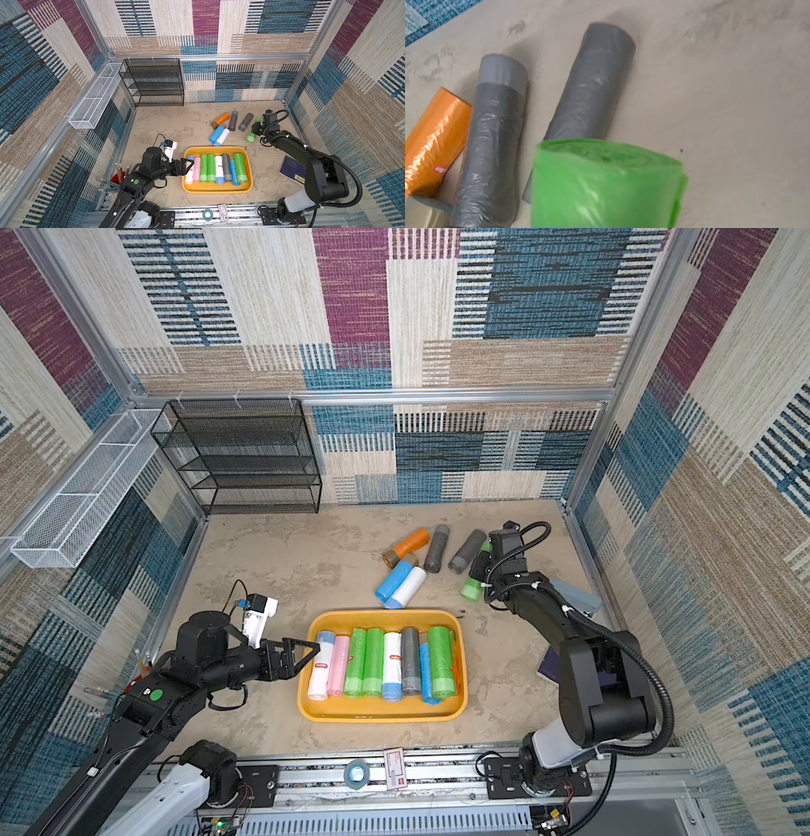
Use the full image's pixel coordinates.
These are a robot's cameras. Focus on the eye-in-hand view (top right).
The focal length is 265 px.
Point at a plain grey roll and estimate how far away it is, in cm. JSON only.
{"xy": [591, 86], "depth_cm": 21.2}
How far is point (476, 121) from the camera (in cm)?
23.6
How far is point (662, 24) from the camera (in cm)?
25.2
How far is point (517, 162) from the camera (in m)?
0.265
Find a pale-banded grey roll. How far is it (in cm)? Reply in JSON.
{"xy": [489, 147], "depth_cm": 23.0}
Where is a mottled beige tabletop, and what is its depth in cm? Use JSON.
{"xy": [788, 82], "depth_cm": 20.3}
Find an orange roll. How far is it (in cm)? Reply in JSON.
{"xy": [424, 151], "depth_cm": 26.1}
